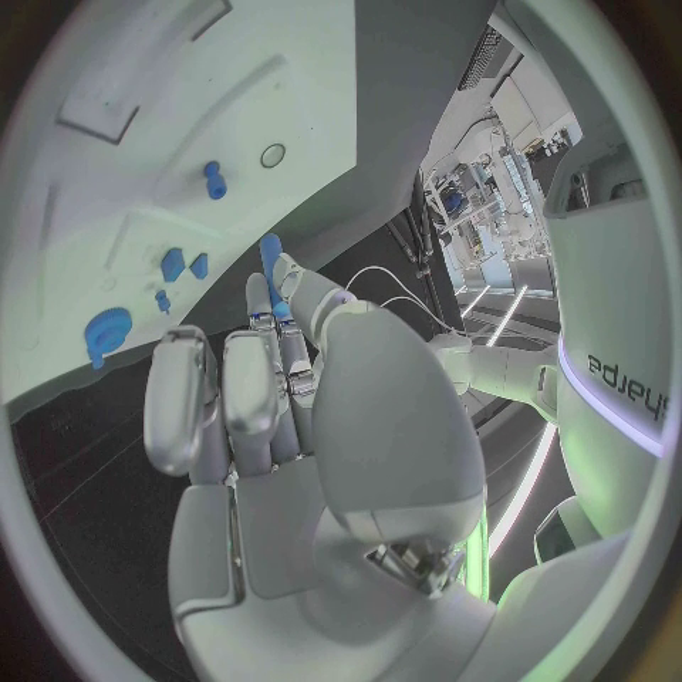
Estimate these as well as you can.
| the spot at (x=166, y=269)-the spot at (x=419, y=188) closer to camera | The spot at (x=166, y=269) |
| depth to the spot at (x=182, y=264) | 134 mm |
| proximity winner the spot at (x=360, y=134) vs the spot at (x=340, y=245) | The spot at (x=360, y=134) |
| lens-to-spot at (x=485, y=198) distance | 2044 mm |
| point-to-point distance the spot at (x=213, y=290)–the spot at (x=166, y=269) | 155 mm |
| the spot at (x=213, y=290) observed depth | 274 mm |
